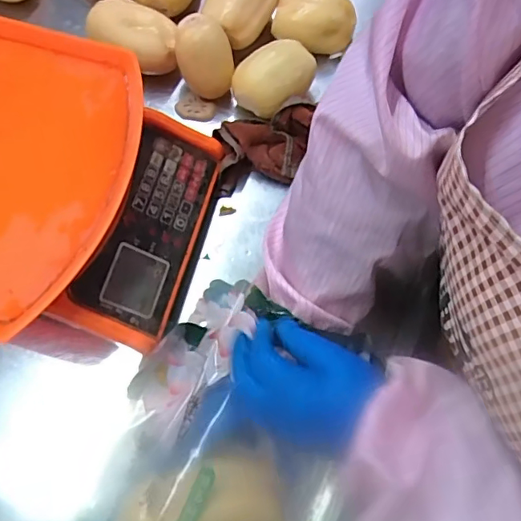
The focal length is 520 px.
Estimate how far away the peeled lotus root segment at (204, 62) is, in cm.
60.5
